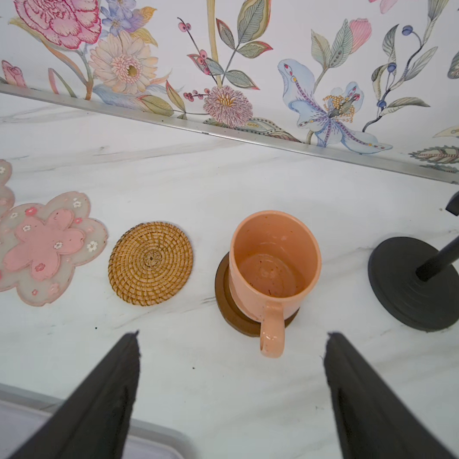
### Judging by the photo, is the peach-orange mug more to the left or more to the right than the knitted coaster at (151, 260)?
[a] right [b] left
[a] right

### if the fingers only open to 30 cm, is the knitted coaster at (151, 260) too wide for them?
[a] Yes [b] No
[b] No

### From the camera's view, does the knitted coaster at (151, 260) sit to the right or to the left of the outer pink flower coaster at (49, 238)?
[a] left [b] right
[b] right

